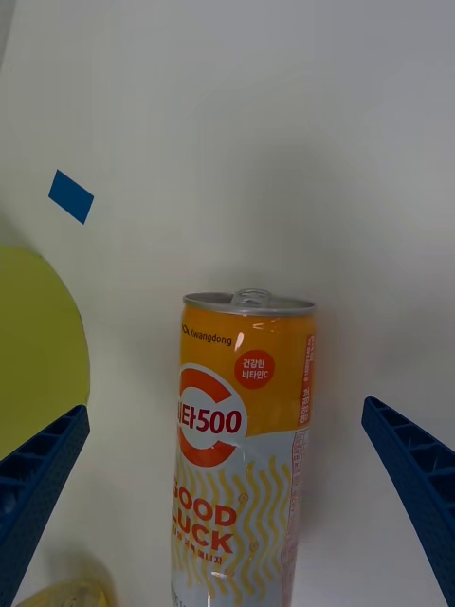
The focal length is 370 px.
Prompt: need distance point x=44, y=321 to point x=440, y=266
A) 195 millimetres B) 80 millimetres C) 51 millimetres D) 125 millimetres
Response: A)

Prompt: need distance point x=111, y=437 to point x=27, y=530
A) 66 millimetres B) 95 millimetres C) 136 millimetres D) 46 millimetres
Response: C)

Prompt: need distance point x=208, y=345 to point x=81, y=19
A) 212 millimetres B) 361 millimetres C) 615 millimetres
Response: A)

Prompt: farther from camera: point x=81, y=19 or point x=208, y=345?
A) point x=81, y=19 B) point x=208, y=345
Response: A)

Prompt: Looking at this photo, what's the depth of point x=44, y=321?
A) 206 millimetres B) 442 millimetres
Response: A)

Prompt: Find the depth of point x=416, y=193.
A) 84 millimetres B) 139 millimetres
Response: B)

